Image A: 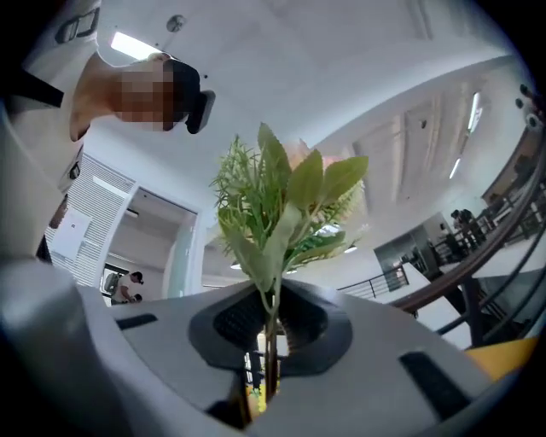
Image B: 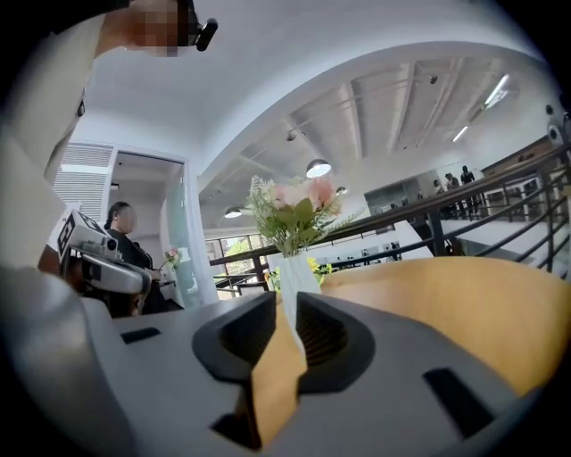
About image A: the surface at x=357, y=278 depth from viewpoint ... 13.9 ft
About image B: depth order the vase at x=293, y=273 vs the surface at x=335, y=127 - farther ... the surface at x=335, y=127
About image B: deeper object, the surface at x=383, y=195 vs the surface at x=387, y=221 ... the surface at x=383, y=195
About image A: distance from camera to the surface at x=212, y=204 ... 6.3 ft
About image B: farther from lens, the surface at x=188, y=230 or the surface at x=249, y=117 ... the surface at x=188, y=230
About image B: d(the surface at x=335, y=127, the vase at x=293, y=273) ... 13.5 ft
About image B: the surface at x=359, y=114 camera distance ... 8.5 ft
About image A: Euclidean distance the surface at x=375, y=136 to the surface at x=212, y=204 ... 11.8 ft
